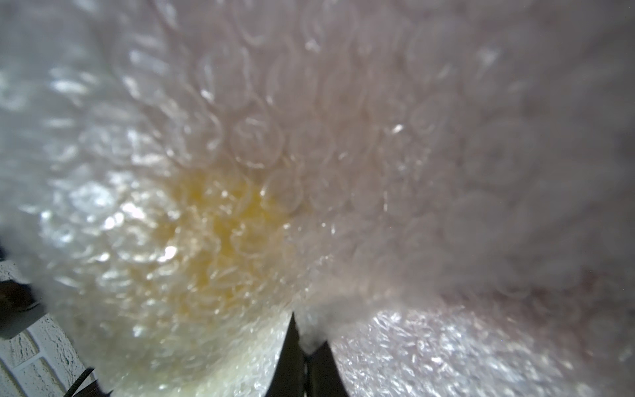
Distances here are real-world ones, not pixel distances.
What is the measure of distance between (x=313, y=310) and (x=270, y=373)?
0.126 ft

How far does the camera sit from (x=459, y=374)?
9.1 cm

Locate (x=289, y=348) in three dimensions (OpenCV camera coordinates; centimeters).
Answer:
(-0.6, 4.6, 7.1)

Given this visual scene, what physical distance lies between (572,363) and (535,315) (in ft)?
0.048

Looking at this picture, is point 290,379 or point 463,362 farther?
point 463,362

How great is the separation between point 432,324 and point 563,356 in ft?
0.126

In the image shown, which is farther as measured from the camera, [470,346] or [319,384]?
[470,346]

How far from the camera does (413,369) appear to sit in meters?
0.097

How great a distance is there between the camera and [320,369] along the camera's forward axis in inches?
2.49

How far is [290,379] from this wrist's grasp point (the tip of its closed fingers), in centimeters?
3.5

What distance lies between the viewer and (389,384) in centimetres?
10.1

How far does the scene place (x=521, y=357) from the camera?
0.081 metres

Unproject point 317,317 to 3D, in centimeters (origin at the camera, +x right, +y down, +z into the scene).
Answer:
(0.4, 5.0, 9.7)

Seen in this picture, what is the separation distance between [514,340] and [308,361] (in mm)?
76

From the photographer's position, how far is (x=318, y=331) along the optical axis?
80mm

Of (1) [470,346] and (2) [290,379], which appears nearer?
(2) [290,379]

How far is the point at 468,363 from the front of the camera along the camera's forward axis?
0.089 meters

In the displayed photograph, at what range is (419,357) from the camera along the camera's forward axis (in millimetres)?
96

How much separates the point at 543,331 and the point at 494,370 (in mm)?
22

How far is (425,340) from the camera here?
3.71 inches

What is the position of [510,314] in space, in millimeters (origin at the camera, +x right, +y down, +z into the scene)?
(75, 41, 82)

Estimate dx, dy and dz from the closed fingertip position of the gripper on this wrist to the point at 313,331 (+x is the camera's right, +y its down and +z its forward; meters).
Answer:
(0.001, -0.005, -0.016)
